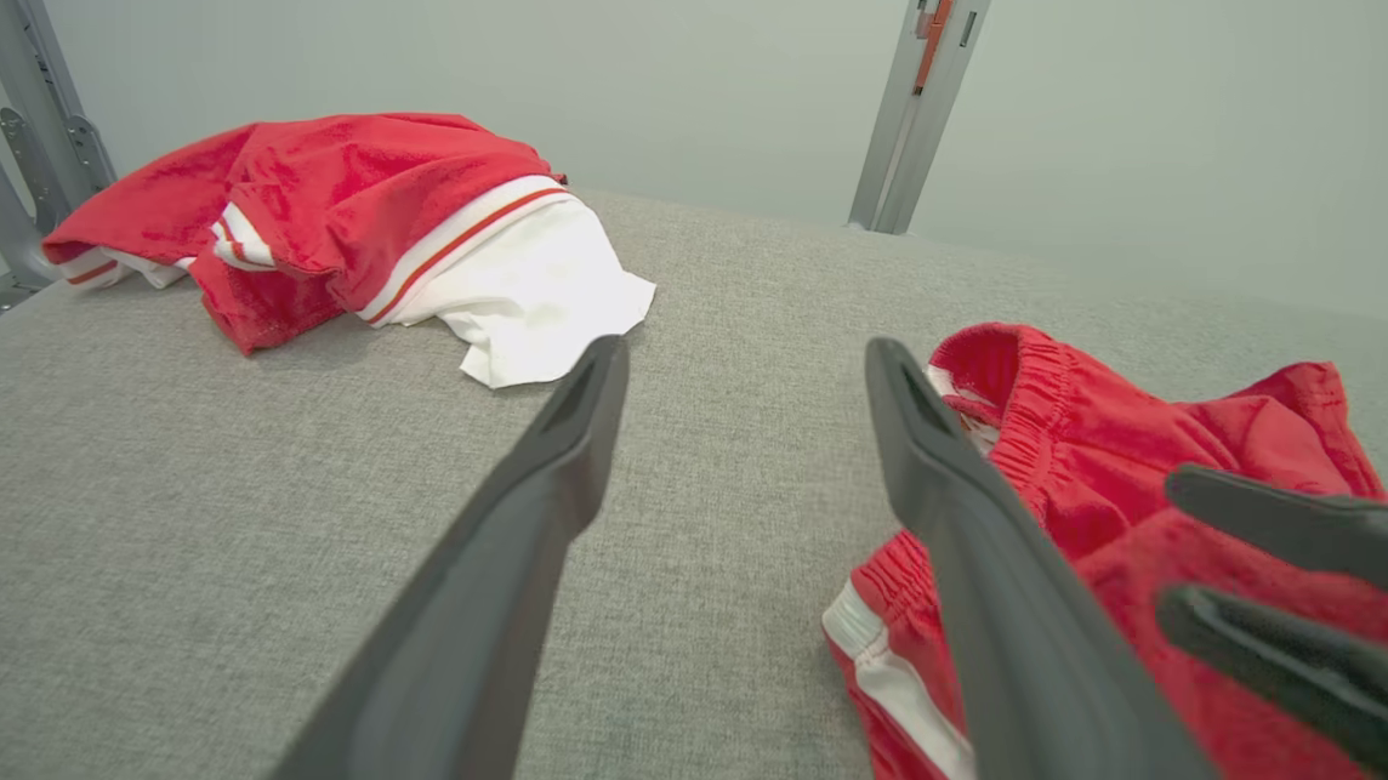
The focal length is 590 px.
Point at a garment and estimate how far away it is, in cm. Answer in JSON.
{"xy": [391, 217], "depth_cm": 25.0}
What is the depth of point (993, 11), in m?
0.616
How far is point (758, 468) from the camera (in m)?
0.228
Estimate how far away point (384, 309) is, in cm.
26.1
